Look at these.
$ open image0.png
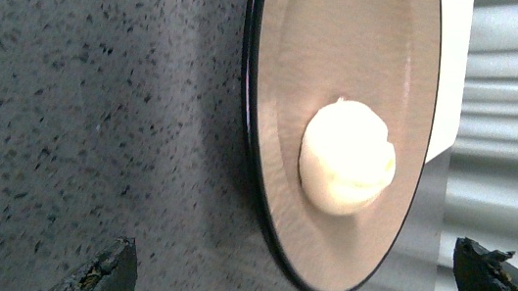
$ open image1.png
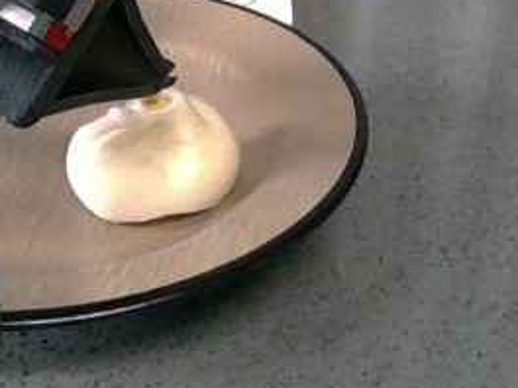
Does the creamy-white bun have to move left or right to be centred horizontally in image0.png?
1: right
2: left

2

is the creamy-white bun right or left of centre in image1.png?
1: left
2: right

1

